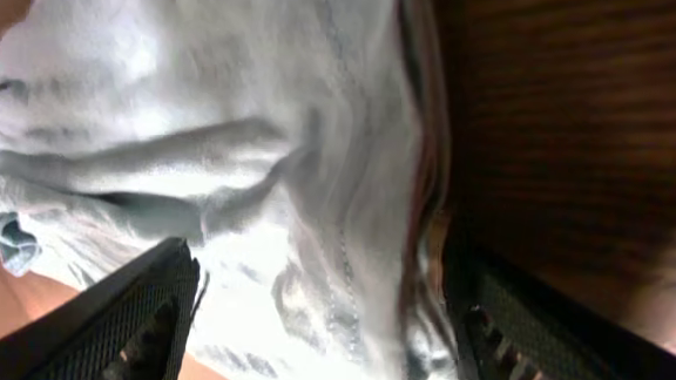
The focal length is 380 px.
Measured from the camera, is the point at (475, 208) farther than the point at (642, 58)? yes
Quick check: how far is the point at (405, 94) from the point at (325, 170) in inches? 1.0 inches
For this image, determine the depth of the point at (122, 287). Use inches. 2.6 inches
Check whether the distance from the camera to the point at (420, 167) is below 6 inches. yes
